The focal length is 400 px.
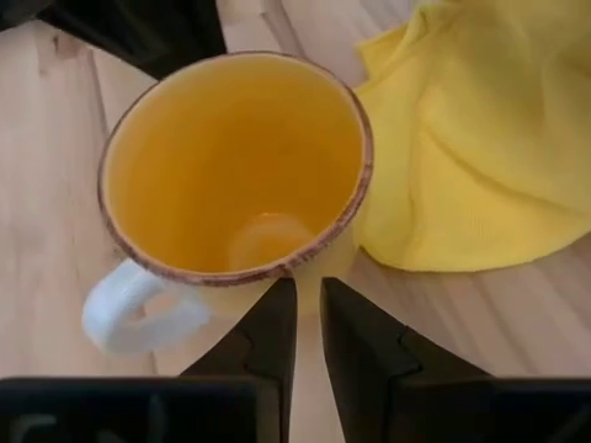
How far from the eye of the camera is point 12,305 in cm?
21.7

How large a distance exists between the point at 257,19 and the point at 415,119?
15.5cm

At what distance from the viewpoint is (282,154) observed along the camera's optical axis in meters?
0.168

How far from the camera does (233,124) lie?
0.157 meters

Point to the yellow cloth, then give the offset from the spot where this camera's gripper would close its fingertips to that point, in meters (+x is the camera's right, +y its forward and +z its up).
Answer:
(475, 148), offset (0.087, 0.100, 0.057)

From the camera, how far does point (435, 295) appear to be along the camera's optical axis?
0.197 m

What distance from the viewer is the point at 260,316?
0.079 meters

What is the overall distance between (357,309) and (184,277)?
0.049 metres

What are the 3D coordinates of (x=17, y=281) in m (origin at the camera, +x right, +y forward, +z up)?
(-0.163, 0.224, -0.035)

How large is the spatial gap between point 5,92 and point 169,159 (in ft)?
0.810

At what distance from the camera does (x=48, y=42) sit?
32.2cm

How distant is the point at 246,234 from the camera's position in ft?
0.635

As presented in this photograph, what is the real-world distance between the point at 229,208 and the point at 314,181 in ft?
0.137

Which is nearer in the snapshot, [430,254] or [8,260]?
[430,254]

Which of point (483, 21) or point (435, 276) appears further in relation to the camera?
point (483, 21)

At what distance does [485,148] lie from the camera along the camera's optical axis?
207 millimetres

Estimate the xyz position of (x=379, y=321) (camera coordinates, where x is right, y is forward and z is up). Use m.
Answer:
(0.016, 0.079, -0.020)

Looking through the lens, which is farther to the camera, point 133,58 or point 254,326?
point 133,58

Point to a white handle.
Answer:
(129, 308)
